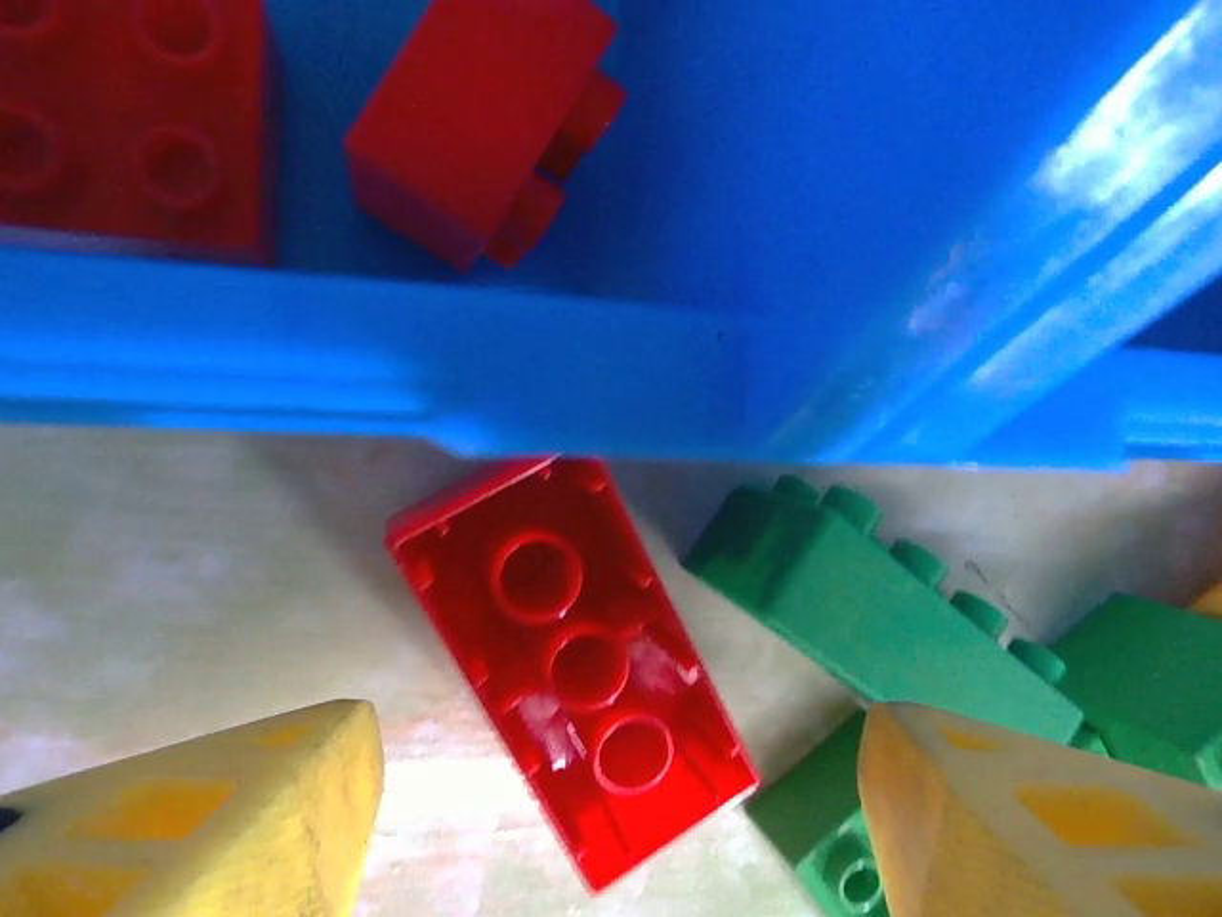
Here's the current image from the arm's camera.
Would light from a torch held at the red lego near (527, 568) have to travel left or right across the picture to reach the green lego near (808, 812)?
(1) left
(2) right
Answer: (2)
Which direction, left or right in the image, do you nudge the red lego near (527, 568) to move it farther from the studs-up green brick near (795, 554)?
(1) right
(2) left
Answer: (2)
